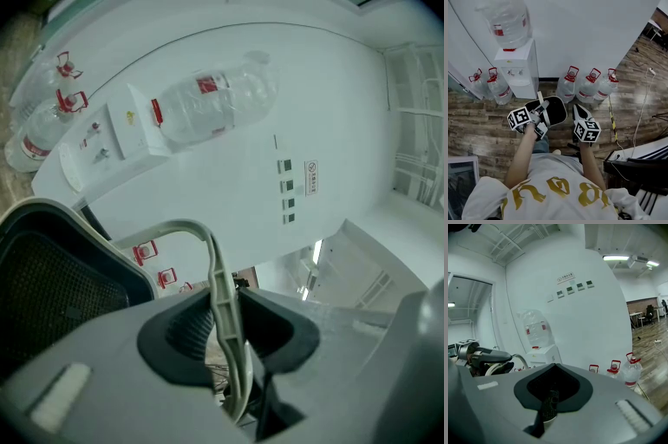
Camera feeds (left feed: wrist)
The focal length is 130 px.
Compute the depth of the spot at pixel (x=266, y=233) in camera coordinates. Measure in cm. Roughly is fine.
91 cm

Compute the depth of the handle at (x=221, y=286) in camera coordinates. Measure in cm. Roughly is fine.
10 cm

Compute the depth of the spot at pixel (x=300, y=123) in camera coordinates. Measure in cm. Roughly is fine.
57 cm

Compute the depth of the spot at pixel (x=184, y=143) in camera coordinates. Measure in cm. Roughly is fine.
58 cm

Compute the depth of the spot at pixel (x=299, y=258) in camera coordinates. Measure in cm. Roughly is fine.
337 cm

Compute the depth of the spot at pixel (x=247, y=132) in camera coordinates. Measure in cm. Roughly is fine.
59 cm

